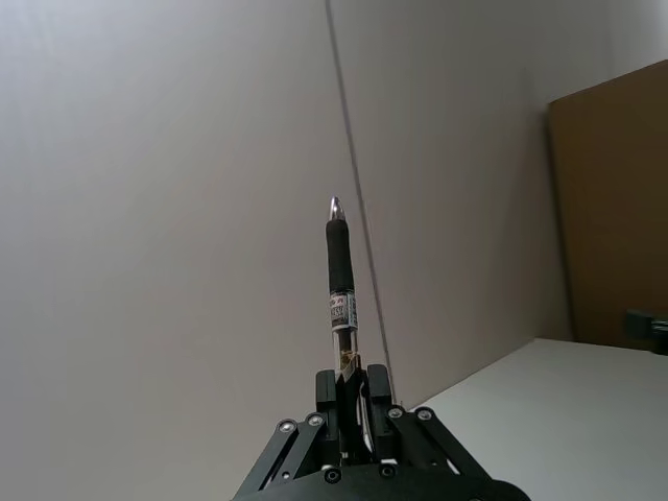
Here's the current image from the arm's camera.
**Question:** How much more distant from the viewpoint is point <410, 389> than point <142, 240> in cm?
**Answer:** 23.0

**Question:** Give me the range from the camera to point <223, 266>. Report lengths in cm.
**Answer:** 50.6

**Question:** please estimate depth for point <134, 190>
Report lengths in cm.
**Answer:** 44.9

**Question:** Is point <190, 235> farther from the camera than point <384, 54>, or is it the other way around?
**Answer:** point <384, 54>

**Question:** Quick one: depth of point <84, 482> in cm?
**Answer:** 40.9

